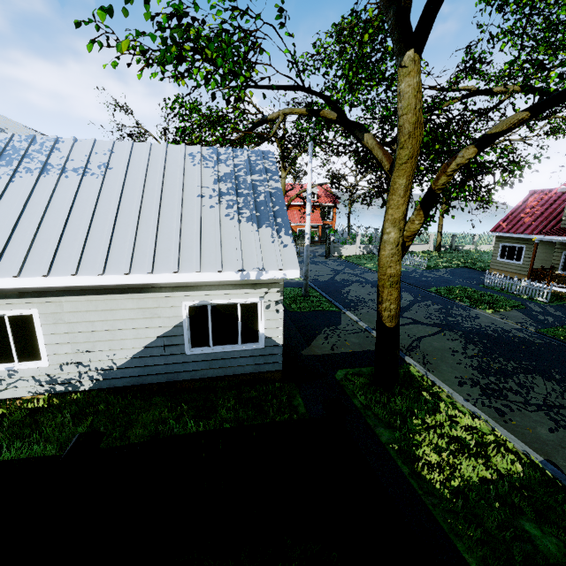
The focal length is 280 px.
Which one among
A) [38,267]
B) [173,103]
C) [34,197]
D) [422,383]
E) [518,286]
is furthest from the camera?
[518,286]

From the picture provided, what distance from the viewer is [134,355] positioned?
6.90 meters

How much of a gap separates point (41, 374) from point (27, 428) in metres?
1.20

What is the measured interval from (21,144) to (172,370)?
7.30 m

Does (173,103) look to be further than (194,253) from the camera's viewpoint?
Yes

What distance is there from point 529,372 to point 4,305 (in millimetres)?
14133

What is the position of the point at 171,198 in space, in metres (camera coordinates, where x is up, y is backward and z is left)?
(2.21, -7.41, 2.93)

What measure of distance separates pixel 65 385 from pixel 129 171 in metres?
5.65

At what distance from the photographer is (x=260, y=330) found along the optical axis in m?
7.47

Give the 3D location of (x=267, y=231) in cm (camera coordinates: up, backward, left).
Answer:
(134, -732, 40)

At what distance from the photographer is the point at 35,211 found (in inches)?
256

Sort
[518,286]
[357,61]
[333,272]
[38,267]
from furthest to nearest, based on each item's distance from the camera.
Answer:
[333,272], [518,286], [357,61], [38,267]

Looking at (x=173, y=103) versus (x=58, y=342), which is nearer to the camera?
(x=58, y=342)

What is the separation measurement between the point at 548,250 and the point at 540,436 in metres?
19.0

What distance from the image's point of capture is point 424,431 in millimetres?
6293

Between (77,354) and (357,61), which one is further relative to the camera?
(357,61)

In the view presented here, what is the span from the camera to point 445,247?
3597cm

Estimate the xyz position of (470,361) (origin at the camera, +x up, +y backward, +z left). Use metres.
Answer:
(-2.63, -9.52, -6.29)

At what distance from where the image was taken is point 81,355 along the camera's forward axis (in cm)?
664

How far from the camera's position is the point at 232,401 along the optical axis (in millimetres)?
6750

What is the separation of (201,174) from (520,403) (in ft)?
34.8

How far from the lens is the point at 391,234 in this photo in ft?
21.2

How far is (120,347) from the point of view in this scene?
22.2 ft
